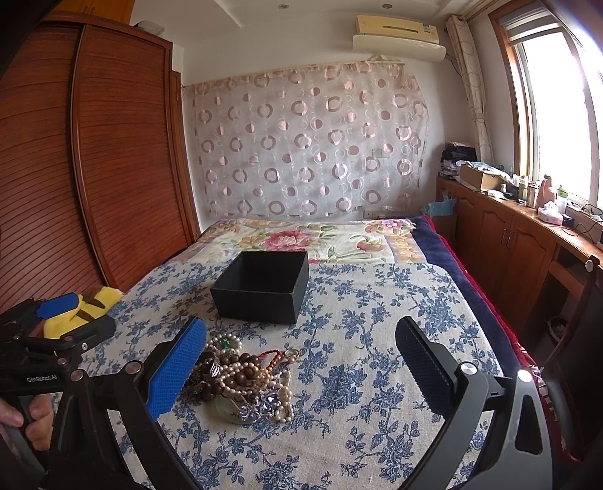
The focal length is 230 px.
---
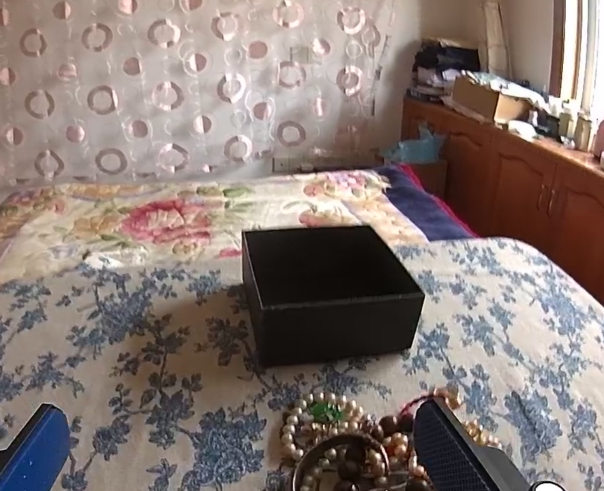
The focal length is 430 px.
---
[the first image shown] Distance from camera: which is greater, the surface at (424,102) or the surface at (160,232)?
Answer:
The surface at (424,102), by depth.
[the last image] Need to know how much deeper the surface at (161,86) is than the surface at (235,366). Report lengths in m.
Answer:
The surface at (161,86) sits 1.6m further back.
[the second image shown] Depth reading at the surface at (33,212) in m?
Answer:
The camera is 1.1m from the surface at (33,212).
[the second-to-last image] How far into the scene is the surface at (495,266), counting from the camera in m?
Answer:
Its depth is about 1.1m.
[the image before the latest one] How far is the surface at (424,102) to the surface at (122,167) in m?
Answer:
About 2.4m, straight-line.
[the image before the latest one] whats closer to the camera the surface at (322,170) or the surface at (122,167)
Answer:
The surface at (122,167) is nearer.
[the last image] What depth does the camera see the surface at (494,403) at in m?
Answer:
0.3m, roughly.
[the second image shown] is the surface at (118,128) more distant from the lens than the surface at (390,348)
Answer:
Yes
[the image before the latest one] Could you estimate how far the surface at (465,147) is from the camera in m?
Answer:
1.5m.
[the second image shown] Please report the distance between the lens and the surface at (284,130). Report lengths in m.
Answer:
I'd estimate 2.2m.
